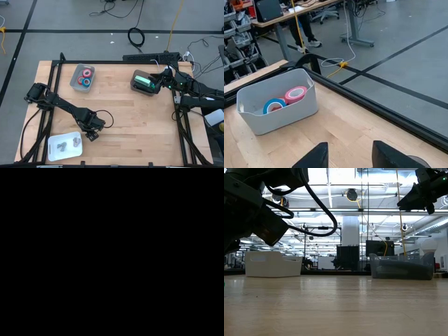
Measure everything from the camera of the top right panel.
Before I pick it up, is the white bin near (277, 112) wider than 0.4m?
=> no
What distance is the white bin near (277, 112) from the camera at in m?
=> 0.503
